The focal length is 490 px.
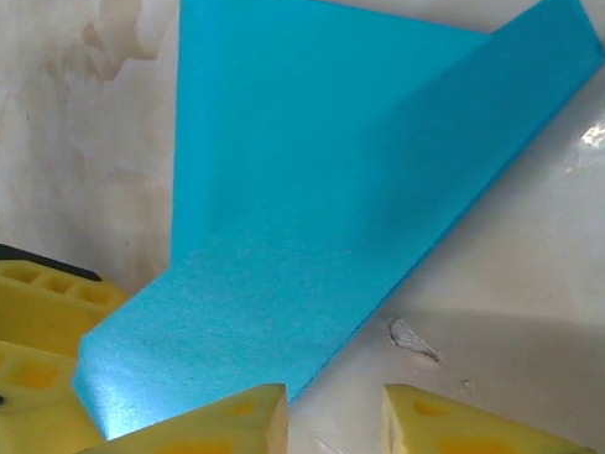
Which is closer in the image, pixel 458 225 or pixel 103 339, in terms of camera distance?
pixel 458 225

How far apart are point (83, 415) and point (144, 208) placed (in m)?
0.067

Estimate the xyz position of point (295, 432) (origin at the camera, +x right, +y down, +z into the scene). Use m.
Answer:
(-0.002, 0.056, 0.132)

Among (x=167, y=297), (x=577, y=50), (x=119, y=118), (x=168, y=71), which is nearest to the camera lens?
(x=577, y=50)

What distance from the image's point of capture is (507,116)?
0.074 m

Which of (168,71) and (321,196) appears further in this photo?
(168,71)

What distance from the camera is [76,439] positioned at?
0.397 feet

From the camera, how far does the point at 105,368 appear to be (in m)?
0.118

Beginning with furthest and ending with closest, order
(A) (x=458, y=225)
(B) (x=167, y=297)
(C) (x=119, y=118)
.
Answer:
(C) (x=119, y=118), (B) (x=167, y=297), (A) (x=458, y=225)

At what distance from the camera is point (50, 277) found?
6.60 inches

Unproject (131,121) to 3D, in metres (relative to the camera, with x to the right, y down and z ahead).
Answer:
(-0.055, -0.034, 0.159)

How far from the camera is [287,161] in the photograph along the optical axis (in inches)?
4.27

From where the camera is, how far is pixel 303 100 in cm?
10.2

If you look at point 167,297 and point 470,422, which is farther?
point 167,297

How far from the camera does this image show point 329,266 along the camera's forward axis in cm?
9.6

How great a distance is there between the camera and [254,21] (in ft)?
0.357

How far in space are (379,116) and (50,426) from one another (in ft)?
0.334

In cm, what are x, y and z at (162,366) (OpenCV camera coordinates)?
(-3.2, 3.2, 11.4)

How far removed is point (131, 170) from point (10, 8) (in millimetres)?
107

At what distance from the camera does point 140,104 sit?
0.153 m

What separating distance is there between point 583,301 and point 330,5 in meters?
0.071

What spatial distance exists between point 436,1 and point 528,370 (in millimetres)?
66

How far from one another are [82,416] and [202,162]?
69mm
